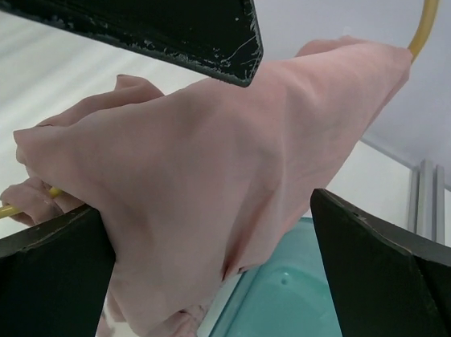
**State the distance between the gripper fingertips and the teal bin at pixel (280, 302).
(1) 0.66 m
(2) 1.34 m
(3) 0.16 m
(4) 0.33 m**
4

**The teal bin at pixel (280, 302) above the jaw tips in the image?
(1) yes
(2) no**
2

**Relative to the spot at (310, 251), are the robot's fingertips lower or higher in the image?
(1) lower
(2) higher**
2

